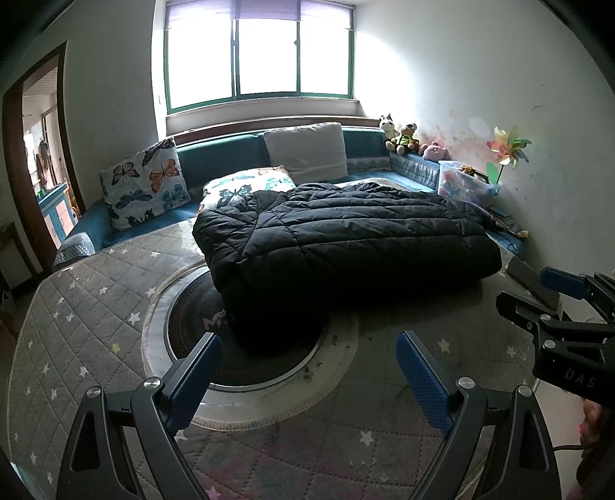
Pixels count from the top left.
3D dist point <429, 177> to point <218, 377> (centimeters) = 182.5
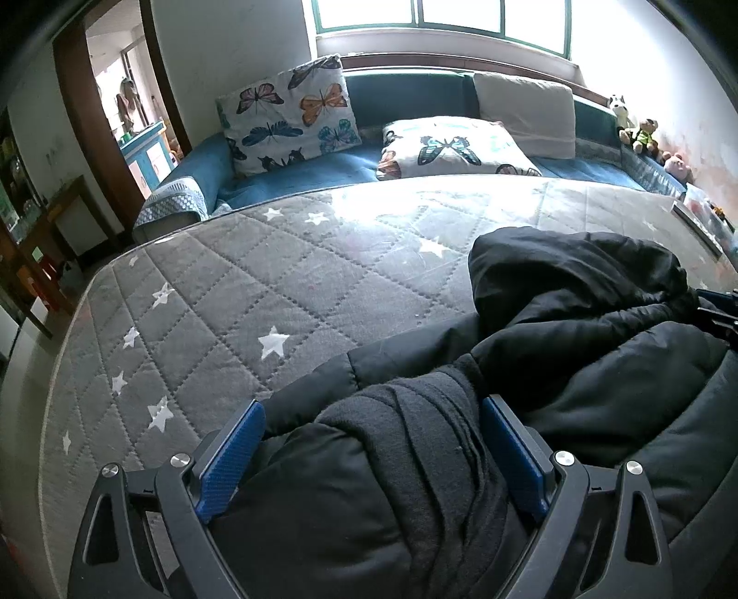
3D dist point <333, 282> to point <353, 144> (centimeters) = 117.1
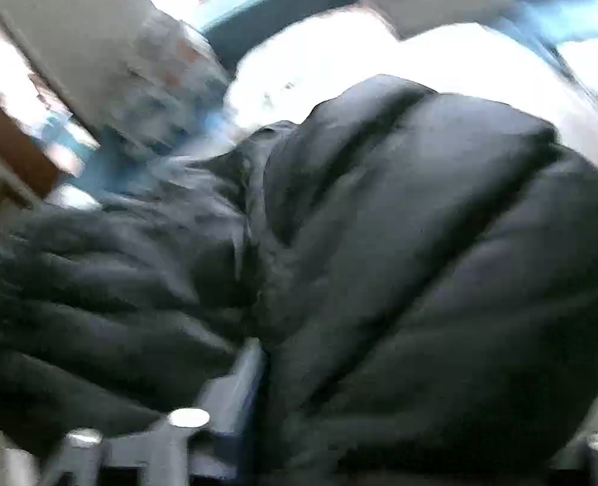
3D dist point <421, 26> to point <337, 136> (centimeters) = 128.1
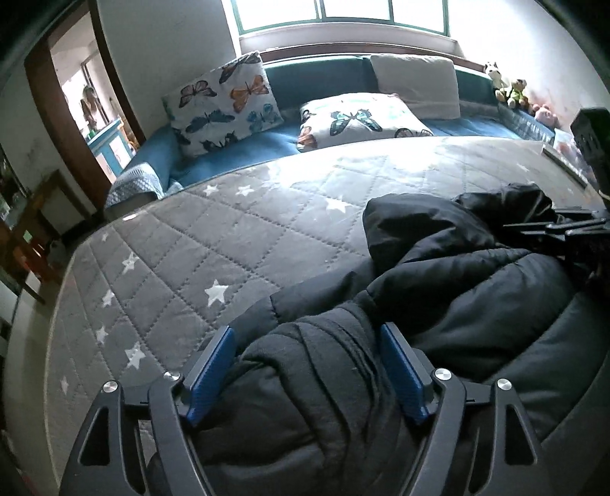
3D dist point <299, 293> to point <224, 102> (centimeters) = 125.7
